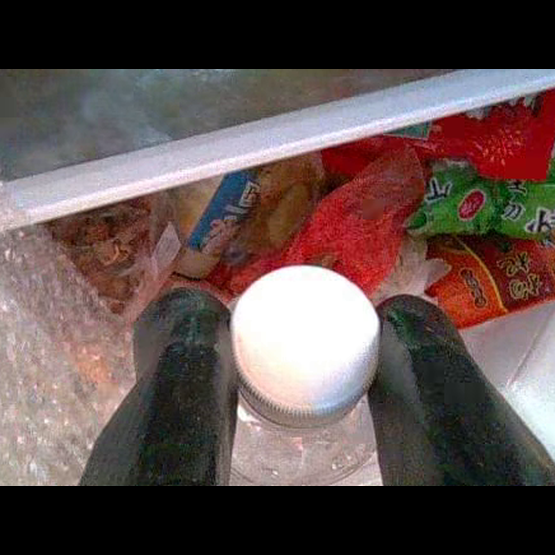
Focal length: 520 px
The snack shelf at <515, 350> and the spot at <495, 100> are 39 cm apart.
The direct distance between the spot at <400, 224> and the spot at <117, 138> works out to 23 cm.
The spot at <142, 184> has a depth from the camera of 29 cm.
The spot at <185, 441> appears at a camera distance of 6 cm.
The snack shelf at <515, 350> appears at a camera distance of 64 cm.
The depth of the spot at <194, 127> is 33 cm.
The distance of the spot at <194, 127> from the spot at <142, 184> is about 7 cm.
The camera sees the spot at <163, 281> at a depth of 42 cm.
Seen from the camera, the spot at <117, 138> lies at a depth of 33 cm.
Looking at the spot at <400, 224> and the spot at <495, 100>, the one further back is the spot at <400, 224>.
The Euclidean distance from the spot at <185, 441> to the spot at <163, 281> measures 37 cm.
